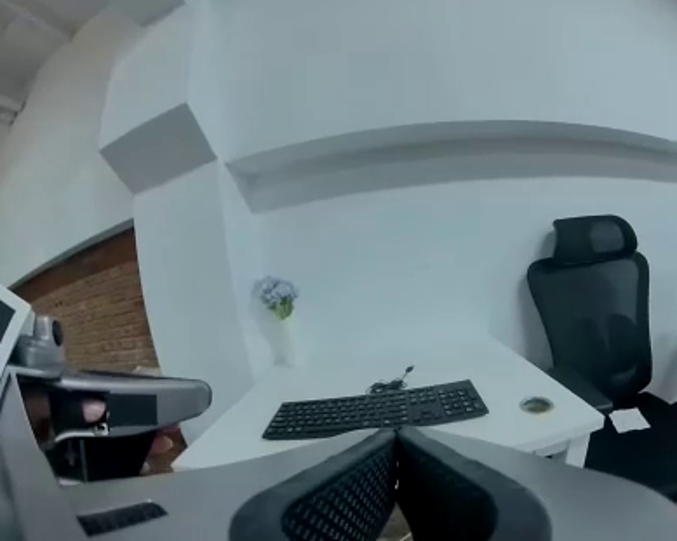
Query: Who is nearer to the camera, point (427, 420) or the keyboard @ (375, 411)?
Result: Point (427, 420).
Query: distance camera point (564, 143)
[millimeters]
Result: Approximately 752 millimeters.
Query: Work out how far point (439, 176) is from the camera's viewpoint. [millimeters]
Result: Approximately 861 millimeters.
